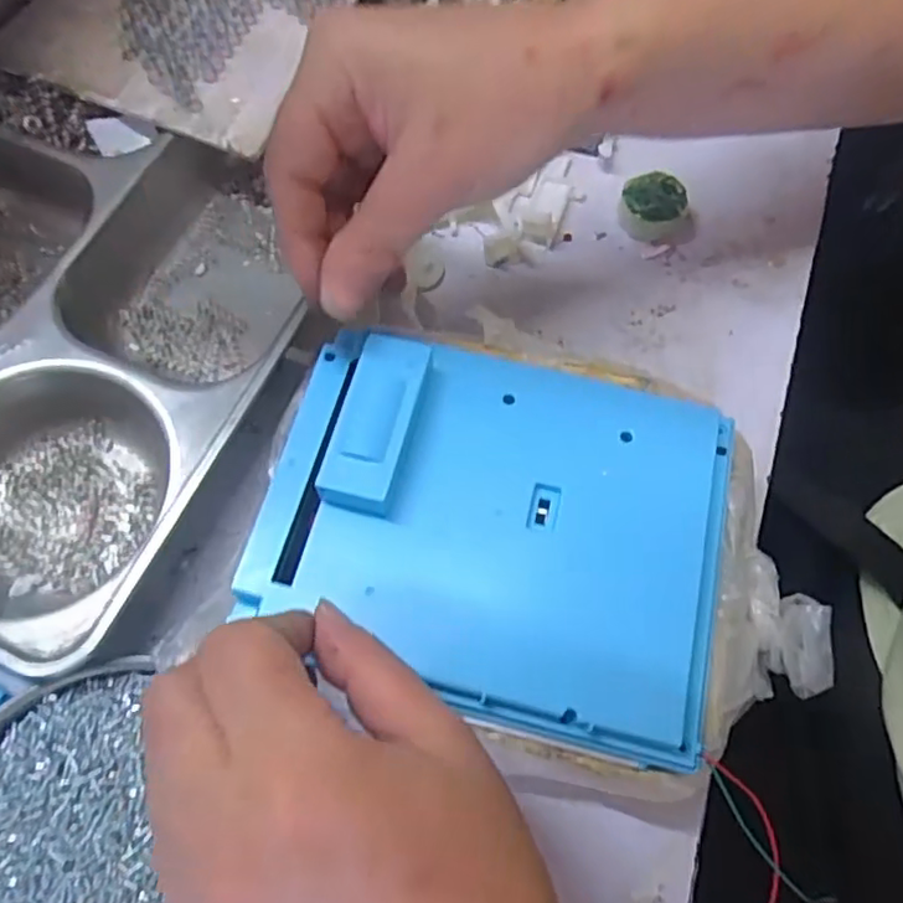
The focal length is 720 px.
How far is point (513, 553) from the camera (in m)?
0.234
